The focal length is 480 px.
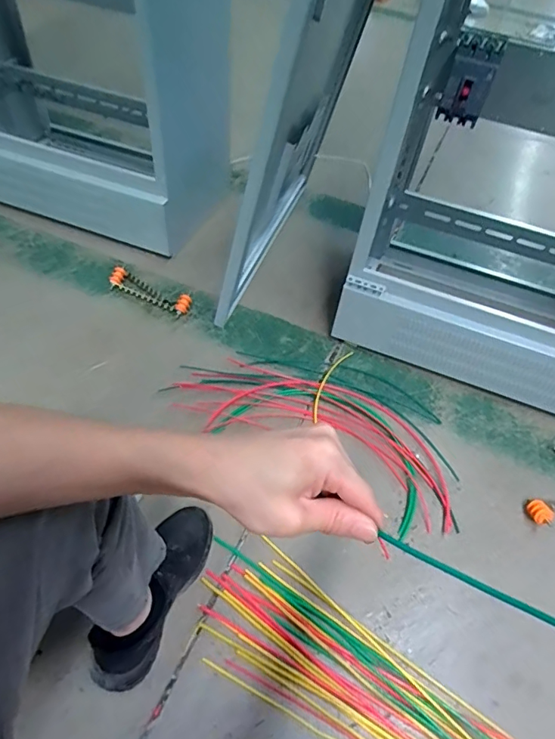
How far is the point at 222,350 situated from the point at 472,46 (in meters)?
0.736

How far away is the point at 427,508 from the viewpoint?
92.4 cm

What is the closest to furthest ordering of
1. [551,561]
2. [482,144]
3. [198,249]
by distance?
1. [551,561]
2. [198,249]
3. [482,144]

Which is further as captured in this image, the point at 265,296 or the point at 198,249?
the point at 265,296

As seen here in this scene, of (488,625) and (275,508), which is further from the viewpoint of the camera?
(488,625)

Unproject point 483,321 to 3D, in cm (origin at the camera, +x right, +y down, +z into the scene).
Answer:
(44.2, -10.3, 103.7)

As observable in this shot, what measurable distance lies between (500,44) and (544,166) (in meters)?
1.141

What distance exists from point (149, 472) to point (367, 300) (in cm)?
82.4

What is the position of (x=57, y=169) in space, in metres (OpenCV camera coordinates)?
(-0.486, -0.441, 1.066)

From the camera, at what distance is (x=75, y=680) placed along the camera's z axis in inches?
27.55

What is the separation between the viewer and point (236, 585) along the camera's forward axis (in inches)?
31.52

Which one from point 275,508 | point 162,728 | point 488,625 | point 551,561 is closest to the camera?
point 275,508

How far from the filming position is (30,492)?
0.997 feet

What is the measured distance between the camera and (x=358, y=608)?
2.650ft

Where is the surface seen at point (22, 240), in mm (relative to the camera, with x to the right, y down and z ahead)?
(-642, -324, 1215)

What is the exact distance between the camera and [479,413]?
107.5 centimetres

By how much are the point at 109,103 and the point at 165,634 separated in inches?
51.03

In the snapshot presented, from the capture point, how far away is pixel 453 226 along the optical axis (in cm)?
108.7

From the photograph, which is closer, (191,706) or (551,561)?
(191,706)

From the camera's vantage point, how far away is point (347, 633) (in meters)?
0.781

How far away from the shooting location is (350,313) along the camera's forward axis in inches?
43.11

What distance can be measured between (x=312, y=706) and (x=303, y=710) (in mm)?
15

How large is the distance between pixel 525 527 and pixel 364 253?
619 millimetres
